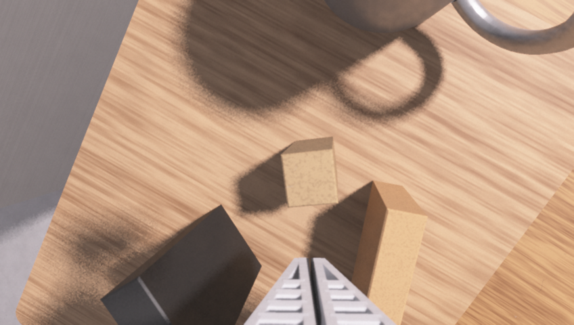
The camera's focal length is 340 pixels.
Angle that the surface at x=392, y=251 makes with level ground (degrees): 0
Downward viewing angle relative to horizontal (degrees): 78
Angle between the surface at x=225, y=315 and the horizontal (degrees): 90
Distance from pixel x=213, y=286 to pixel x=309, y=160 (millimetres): 81
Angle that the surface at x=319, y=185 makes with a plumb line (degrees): 90
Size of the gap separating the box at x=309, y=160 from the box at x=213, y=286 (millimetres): 55
